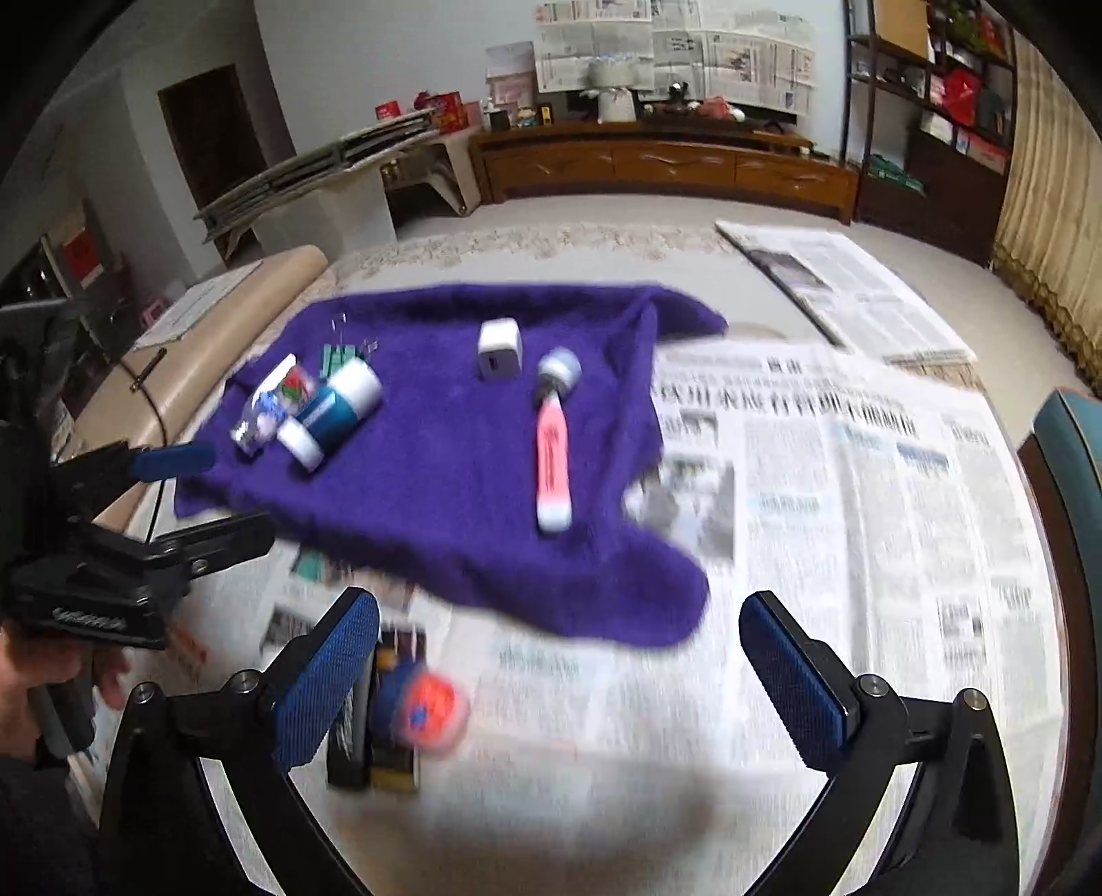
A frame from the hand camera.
Question: Which has the larger distance to the camera, the purple towel or the black box?
Answer: purple towel

Question: Estimate depth: the pink USB flashlight. [cm] Digits only.
Answer: 21.1

Question: Before the grasp: does the white charger fit within a 1.3 centimetres grip aperture?
Answer: Nope.

Question: From where this photo was taken, how far away is the white charger? [cm] Digits only.
Answer: 25.6

Question: Between the white charger at (x=498, y=351) and the pink USB flashlight at (x=552, y=462), how far is it? [cm] Digits only.
Answer: 9.0

